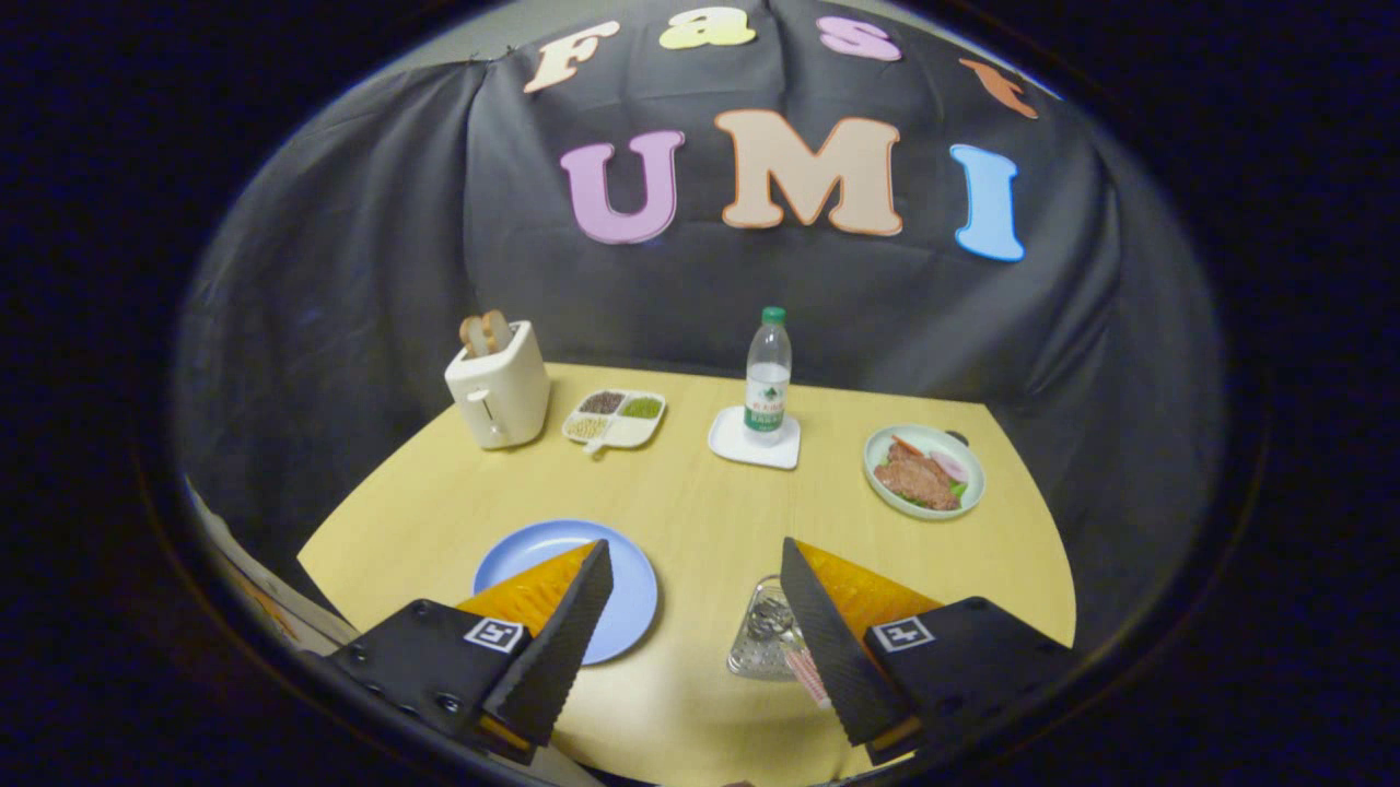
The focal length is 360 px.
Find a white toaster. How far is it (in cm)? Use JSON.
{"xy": [499, 387], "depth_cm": 47.6}
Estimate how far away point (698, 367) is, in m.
0.80
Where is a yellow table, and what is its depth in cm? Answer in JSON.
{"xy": [711, 515], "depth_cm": 42.7}
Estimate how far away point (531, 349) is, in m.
0.58
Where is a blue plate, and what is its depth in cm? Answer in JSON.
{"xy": [629, 596], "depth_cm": 31.4}
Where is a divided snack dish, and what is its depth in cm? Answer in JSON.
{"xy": [615, 419], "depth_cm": 59.3}
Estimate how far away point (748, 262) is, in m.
0.63
